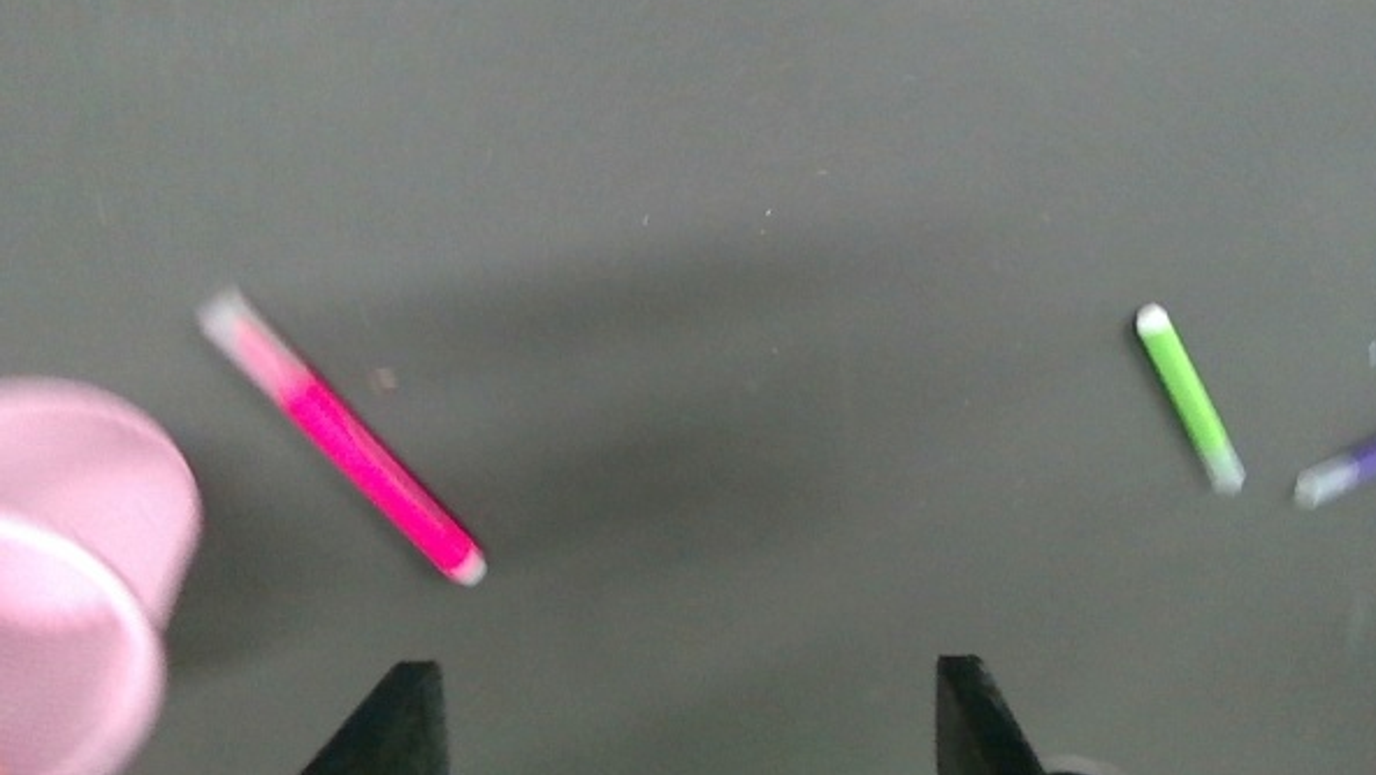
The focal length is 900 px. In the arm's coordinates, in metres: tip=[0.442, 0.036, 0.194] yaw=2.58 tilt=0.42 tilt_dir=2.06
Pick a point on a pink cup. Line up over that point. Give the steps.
Pink cup: at (100, 504)
Going straight down, the gripper lands at: (531, 407)
Error right in the image: about -0.128 m
Error up in the image: about 0.003 m
Image right, in the arm's axes = (cos(yaw), sin(yaw)) = (cos(2.58), sin(2.58)) = (-0.846, 0.533)
Image up, in the arm's axes = (-sin(yaw), cos(yaw)) = (-0.533, -0.846)
Move = error right * image right + error up * image up = -0.128 * (-0.846, 0.533) + 0.003 * (-0.533, -0.846) = (0.107, -0.071) m
Target = tip + move = (0.442, 0.036) + (0.107, -0.071) = (0.549, -0.035) m
Length of the move = sqrt(0.107^2 + (-0.071)^2) = 0.128 m
Lined up to begin with (within 0.02 m)? 0.128 >= 0.02, so no
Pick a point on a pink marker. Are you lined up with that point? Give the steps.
Pink marker: at (235, 326)
Going straight down, the gripper lands at: (531, 407)
Error right in the image: about -0.094 m
Error up in the image: about 0.042 m
Image right, in the arm's axes = (cos(yaw), sin(yaw)) = (cos(2.58), sin(2.58)) = (-0.846, 0.533)
Image up, in the arm's axes = (-sin(yaw), cos(yaw)) = (-0.533, -0.846)
Move = error right * image right + error up * image up = -0.094 * (-0.846, 0.533) + 0.042 * (-0.533, -0.846) = (0.057, -0.086) m
Target = tip + move = (0.442, 0.036) + (0.057, -0.086) = (0.499, -0.050) m
Length of the move = sqrt(0.057^2 + (-0.086)^2) = 0.103 m
Lined up (within 0.02 m)? 0.103 >= 0.02, so no
